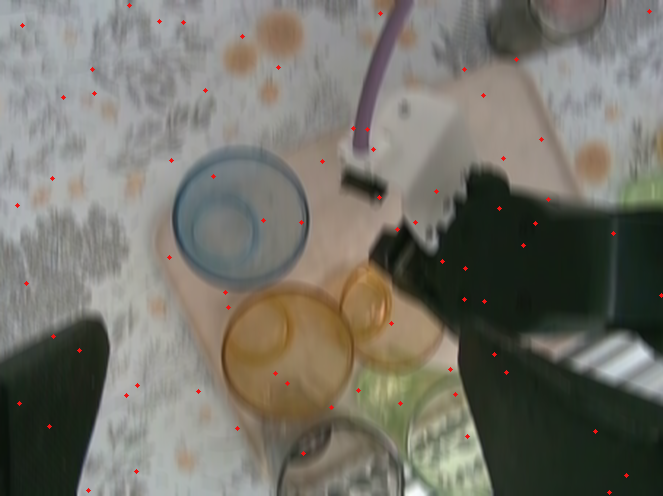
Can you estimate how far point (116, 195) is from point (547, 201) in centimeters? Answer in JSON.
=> {"result_cm": 34.9}
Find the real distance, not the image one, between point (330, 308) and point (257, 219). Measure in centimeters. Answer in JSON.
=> {"result_cm": 14.3}
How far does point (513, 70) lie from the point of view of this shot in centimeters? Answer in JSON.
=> {"result_cm": 55.2}
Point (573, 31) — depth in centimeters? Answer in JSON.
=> {"result_cm": 51.0}
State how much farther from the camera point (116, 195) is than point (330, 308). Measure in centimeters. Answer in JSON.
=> {"result_cm": 9.9}
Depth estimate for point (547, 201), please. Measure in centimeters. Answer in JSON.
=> {"result_cm": 22.0}
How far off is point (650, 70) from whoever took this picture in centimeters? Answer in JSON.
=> {"result_cm": 60.1}
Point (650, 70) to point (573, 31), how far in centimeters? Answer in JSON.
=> {"result_cm": 14.3}
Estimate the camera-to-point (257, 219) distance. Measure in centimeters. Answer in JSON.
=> {"result_cm": 47.1}
